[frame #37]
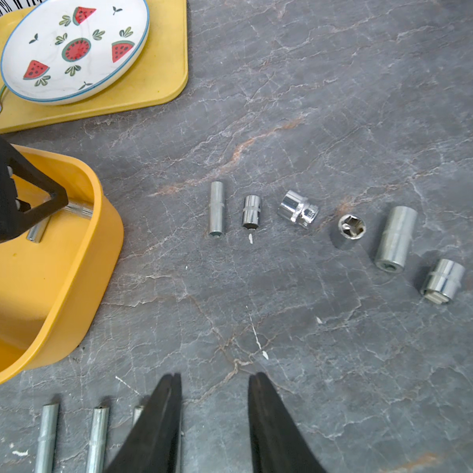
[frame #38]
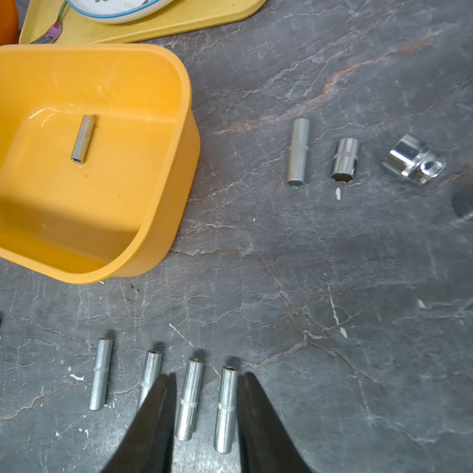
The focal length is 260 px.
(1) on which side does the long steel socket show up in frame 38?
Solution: left
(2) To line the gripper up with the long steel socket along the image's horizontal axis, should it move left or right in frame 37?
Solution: right
